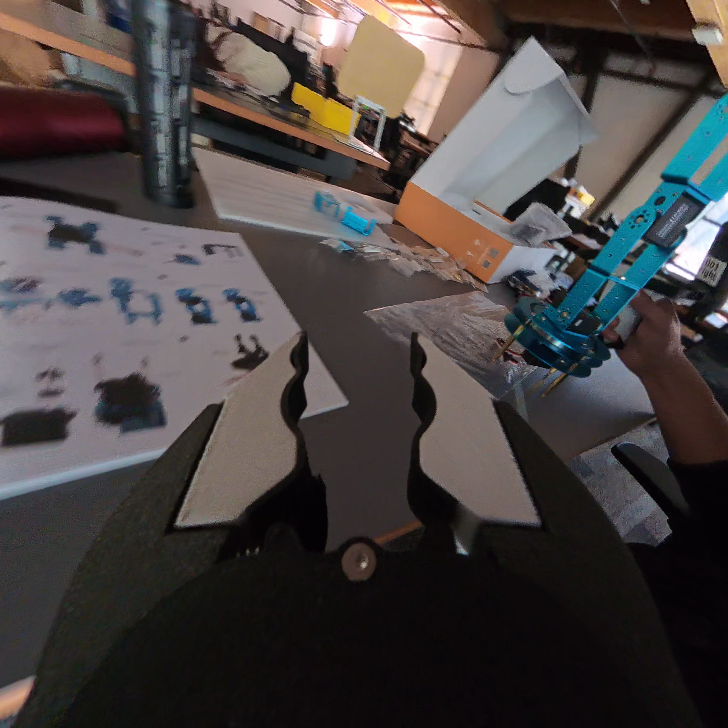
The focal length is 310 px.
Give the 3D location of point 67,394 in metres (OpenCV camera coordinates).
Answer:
(-0.167, 0.017, 0.172)

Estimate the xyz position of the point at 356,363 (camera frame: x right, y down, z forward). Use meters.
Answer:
(-0.007, -0.001, 0.294)

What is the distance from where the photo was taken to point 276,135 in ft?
4.086

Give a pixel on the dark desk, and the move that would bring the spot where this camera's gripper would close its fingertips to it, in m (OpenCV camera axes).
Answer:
[354, 283], offset (-0.013, -0.094, 0.260)

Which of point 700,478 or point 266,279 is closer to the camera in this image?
point 266,279

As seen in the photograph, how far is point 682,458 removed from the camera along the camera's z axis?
408mm

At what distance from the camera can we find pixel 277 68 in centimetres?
149.0

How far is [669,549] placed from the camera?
1.288 feet

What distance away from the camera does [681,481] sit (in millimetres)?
412

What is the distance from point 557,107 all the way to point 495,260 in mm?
391

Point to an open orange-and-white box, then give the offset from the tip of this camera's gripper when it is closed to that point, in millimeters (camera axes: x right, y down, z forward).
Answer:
(465,232), offset (209, -257, 479)

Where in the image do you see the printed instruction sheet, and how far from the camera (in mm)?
(118, 315), 225 mm

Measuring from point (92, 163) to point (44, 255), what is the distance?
0.236 metres

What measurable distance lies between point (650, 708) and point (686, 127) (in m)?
7.478

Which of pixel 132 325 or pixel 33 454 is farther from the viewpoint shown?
pixel 132 325

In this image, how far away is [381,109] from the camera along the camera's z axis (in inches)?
50.79

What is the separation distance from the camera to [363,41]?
3.548ft

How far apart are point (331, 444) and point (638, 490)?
2108 millimetres

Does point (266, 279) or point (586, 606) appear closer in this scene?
point (586, 606)

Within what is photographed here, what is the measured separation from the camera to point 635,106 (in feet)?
16.242
